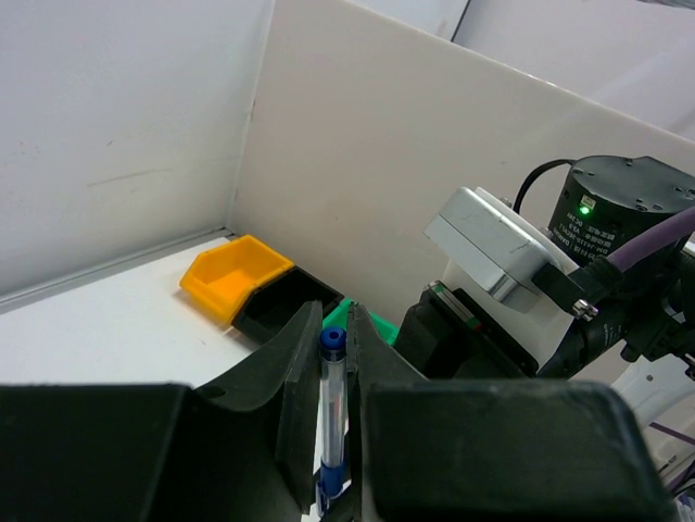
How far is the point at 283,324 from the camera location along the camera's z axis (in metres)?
0.760

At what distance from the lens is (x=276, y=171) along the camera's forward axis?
97.0 centimetres

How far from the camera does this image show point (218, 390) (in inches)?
2.73

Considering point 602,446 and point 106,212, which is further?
point 106,212

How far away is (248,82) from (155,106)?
22.0 cm

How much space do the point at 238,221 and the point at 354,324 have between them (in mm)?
1003

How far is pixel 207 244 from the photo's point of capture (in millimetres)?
920

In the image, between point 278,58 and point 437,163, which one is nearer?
point 437,163

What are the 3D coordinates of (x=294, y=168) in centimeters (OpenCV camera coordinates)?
(-12.6, -20.7, 94.5)

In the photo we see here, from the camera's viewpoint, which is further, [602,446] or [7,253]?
[7,253]

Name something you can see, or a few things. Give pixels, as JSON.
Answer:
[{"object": "blue pen", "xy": [332, 402]}]

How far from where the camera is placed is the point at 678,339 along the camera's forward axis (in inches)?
9.53

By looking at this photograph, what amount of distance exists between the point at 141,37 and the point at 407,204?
531 mm

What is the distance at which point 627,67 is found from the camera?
1.662 metres

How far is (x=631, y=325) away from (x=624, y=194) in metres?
0.100

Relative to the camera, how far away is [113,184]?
0.731 m

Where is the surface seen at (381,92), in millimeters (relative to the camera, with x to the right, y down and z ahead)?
(57, -318, 802)

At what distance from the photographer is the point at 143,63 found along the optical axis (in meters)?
0.658
